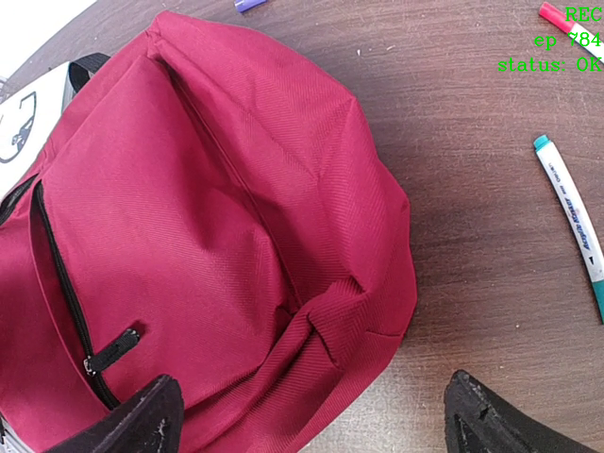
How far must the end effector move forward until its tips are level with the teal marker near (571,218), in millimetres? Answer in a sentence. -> To be level with the teal marker near (571,218), the gripper must still advance 69 mm.
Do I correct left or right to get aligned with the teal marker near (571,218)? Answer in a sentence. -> To bring the tool in line with the teal marker near (571,218), nudge it right.
